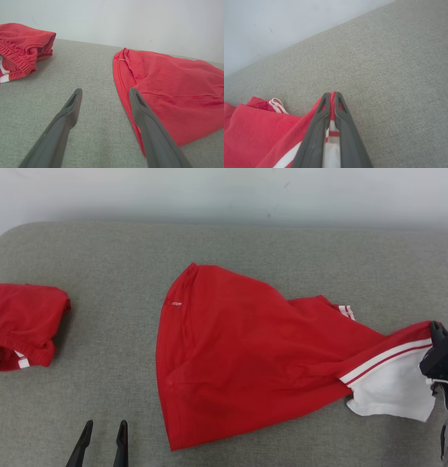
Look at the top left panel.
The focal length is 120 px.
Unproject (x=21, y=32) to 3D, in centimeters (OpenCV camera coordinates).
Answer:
(-17.1, -9.9, 20.8)

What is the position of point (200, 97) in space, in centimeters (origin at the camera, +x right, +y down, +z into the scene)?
(18.0, 2.7, 24.3)

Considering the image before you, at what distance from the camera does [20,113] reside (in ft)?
0.566

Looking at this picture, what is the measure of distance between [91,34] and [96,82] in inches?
17.42

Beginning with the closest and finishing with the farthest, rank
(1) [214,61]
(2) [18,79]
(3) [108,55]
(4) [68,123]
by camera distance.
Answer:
1. (4) [68,123]
2. (2) [18,79]
3. (3) [108,55]
4. (1) [214,61]

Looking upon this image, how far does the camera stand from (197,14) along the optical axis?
0.576 metres

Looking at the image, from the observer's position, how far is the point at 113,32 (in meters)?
0.603

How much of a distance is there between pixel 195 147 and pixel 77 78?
9.69 inches

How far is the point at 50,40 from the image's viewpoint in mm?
252

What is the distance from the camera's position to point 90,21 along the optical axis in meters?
0.569

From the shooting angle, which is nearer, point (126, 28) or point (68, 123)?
point (68, 123)

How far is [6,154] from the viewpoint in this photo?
0.433 ft

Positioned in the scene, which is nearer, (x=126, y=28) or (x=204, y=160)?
(x=204, y=160)

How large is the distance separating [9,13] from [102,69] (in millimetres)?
607

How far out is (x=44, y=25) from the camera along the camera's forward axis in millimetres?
562

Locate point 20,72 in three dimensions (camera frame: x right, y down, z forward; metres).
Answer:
(-0.174, -0.022, 0.208)

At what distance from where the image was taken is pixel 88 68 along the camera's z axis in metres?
0.281

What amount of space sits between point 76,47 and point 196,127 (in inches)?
14.46

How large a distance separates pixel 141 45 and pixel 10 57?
0.594 m

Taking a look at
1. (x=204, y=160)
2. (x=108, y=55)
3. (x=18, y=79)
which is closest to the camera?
(x=204, y=160)

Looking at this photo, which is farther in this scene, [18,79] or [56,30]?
[56,30]

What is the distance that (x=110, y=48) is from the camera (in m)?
0.412

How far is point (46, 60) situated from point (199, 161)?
36.5 centimetres
